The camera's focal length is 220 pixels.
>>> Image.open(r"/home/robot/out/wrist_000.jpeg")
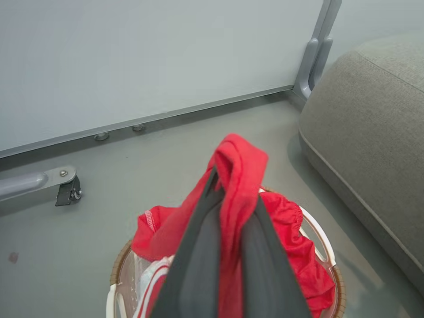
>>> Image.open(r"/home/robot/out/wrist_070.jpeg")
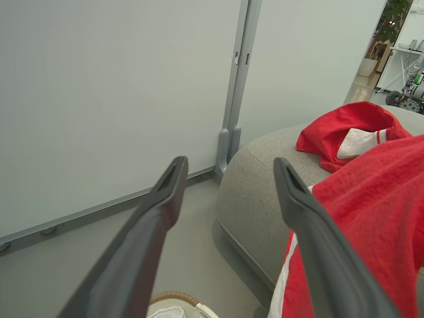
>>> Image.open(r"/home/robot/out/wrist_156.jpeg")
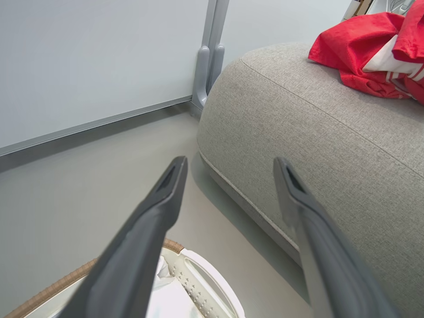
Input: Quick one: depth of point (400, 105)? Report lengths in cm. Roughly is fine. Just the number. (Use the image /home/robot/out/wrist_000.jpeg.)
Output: 31
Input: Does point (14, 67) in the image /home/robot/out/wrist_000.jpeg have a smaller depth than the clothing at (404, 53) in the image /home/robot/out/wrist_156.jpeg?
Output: Nope.
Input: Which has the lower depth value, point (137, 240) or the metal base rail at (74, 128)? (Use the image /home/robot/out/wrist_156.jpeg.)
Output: point (137, 240)
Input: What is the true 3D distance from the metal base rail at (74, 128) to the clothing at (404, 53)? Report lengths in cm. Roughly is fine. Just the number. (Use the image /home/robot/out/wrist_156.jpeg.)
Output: 62
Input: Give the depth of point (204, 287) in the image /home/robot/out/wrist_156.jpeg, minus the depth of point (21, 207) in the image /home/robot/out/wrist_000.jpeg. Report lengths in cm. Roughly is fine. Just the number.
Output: -22
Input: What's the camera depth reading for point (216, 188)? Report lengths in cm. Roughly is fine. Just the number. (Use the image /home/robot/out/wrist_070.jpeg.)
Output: 86
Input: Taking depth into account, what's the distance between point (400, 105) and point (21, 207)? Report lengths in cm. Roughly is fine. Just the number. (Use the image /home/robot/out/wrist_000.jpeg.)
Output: 78
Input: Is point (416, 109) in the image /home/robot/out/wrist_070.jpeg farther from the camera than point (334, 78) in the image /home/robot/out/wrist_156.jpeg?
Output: Yep.
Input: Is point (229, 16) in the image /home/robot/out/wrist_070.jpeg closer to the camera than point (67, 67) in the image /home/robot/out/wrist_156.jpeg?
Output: Nope.
